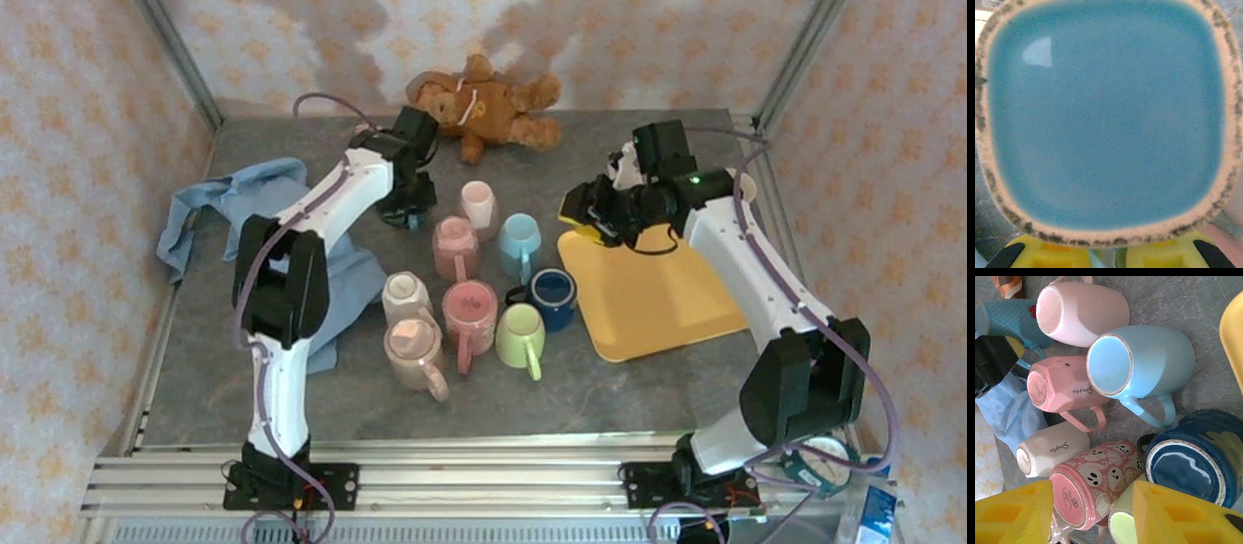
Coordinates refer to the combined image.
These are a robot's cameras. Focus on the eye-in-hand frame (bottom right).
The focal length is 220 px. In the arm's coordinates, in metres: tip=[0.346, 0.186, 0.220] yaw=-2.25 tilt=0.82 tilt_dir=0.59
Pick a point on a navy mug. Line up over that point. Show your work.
Navy mug: at (1196, 455)
Where the gripper would land: (1229, 410)
Offset right in the picture ≈ 0.000 m
Offset up in the picture ≈ -0.023 m
Picture right, in the arm's axes = (cos(yaw), sin(yaw)) = (cos(-2.25), sin(-2.25)) = (-0.628, -0.778)
Picture up, in the arm's axes = (-sin(yaw), cos(yaw)) = (0.778, -0.628)
Move = offset right × picture right + offset up × picture up = 0.000 × (-0.628, -0.778) + (-0.023) × (0.778, -0.628) = (-0.018, 0.014) m
Target = tip + move = (0.346, 0.186) + (-0.018, 0.014) = (0.328, 0.200) m
Length of the move = √((-0.018)² + 0.014²) = 0.023 m
Lined up before the move (within 0.02 m)? 0.023 ≥ 0.02, so no
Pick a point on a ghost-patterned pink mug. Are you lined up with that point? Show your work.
Ghost-patterned pink mug: at (1096, 485)
Where the gripper would land: (1229, 410)
Offset right in the picture ≈ -0.100 m
Offset up in the picture ≈ -0.090 m
Picture right, in the arm's axes = (cos(yaw), sin(yaw)) = (cos(-2.25), sin(-2.25)) = (-0.628, -0.778)
Picture up, in the arm's axes = (-sin(yaw), cos(yaw)) = (0.778, -0.628)
Move = offset right × picture right + offset up × picture up = -0.100 × (-0.628, -0.778) + (-0.090) × (0.778, -0.628) = (-0.007, 0.134) m
Target = tip + move = (0.346, 0.186) + (-0.007, 0.134) = (0.339, 0.320) m
Length of the move = √((-0.007)² + 0.134²) = 0.134 m
Lined up (within 0.02 m)? 0.134 ≥ 0.02, so no
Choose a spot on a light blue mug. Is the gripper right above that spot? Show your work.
Light blue mug: at (1141, 359)
Where the gripper would land: (1229, 410)
Offset right in the picture ≈ -0.049 m
Offset up in the picture ≈ 0.053 m
Picture right, in the arm's axes = (cos(yaw), sin(yaw)) = (cos(-2.25), sin(-2.25)) = (-0.628, -0.778)
Picture up, in the arm's axes = (-sin(yaw), cos(yaw)) = (0.778, -0.628)
Move = offset right × picture right + offset up × picture up = -0.049 × (-0.628, -0.778) + 0.053 × (0.778, -0.628) = (0.072, 0.005) m
Target = tip + move = (0.346, 0.186) + (0.072, 0.005) = (0.418, 0.191) m
Length of the move = √(0.072² + 0.005²) = 0.072 m
Lined up (within 0.02 m)? 0.072 ≥ 0.02, so no
